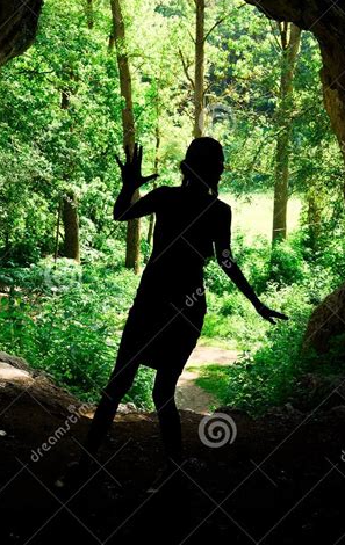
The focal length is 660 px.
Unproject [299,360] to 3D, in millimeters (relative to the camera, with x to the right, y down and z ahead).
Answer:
(1944, 1336, 10503)

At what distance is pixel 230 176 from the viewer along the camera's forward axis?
73.8 ft

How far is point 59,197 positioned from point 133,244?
3174 mm

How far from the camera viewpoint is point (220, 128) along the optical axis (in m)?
28.8

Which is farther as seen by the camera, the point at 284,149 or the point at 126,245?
the point at 126,245

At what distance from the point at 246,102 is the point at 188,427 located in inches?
843

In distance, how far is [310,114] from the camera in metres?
16.4

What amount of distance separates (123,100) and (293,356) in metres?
13.0

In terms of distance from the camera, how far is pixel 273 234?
24.0 meters

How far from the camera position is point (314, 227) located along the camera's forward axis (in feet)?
73.4

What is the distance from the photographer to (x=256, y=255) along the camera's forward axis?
2367 cm

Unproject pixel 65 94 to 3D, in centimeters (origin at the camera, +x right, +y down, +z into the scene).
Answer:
(-339, -565, 2053)

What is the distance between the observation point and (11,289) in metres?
15.9

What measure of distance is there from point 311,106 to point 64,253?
34.7 feet

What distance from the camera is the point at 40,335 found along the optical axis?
1220 cm

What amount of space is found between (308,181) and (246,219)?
1822 centimetres

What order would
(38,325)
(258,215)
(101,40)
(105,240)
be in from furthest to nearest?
1. (258,215)
2. (105,240)
3. (101,40)
4. (38,325)

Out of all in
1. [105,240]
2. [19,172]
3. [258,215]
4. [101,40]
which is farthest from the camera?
[258,215]

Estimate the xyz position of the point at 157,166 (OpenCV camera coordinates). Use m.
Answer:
(-0.62, -4.39, 27.18)

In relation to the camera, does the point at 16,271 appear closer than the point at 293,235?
Yes

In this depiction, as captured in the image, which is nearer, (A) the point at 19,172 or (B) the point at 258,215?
(A) the point at 19,172

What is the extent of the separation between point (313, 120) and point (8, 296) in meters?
8.49

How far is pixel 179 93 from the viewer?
1074 inches
